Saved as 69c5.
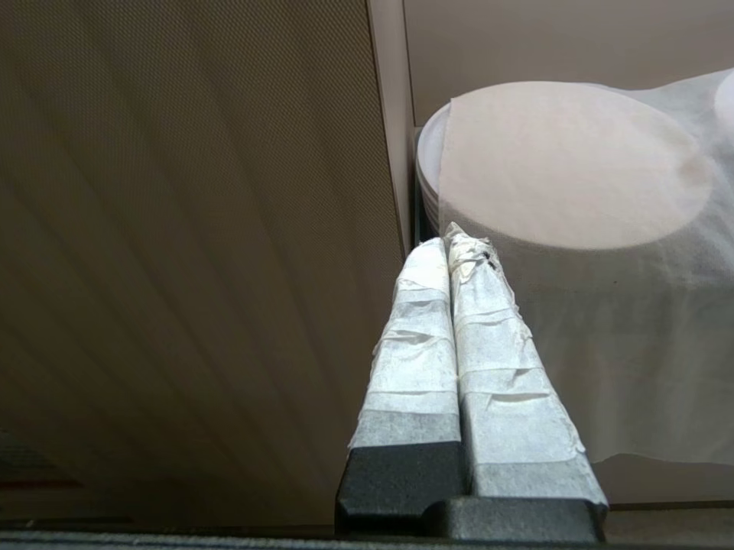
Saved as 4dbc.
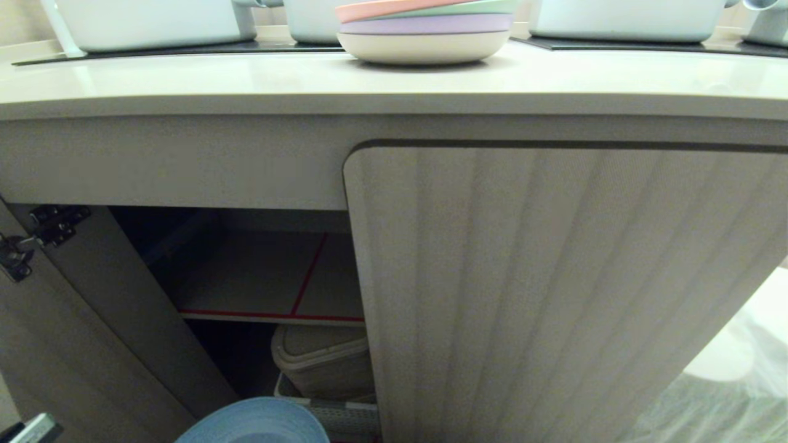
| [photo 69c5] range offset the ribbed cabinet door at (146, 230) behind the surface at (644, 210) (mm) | 107 |
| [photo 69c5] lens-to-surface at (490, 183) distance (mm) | 375 |
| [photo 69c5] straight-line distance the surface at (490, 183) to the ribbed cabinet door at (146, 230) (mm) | 305 |
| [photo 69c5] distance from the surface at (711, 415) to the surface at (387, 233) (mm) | 338 |
